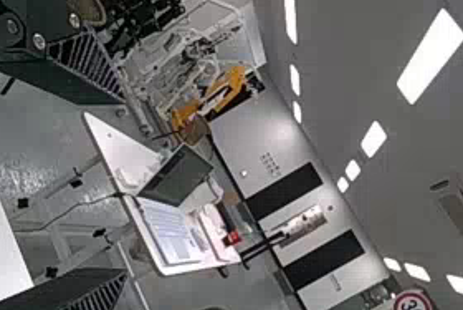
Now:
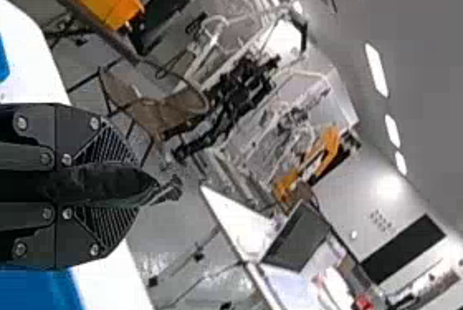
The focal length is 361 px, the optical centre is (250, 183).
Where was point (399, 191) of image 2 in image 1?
[291, 137]
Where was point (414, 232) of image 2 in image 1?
[297, 177]
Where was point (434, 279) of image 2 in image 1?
[306, 220]
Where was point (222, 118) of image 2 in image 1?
[122, 32]
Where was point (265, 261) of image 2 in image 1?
[142, 194]
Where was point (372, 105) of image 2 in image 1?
[281, 49]
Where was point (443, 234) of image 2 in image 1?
[321, 182]
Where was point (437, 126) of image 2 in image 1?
[332, 84]
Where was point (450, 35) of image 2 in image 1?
[357, 0]
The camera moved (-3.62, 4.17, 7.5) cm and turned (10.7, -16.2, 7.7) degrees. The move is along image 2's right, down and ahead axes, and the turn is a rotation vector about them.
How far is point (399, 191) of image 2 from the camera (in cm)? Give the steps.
In image 1: (291, 137)
Lens distortion: small
Corrected for the turn = (291, 137) rotated by (-10.7, 16.2, -7.7) degrees = (397, 191)
Shift in x = 397 - 399 = -2 px, too small to triangulate
Estimated depth ≈ 869.1 cm
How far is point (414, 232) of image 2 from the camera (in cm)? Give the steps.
In image 1: (297, 177)
Lens distortion: small
Corrected for the turn = (297, 177) rotated by (-10.7, 16.2, -7.7) degrees = (413, 233)
Shift in x = 413 - 414 = -1 px, too small to triangulate
Estimated depth ≈ 845.6 cm
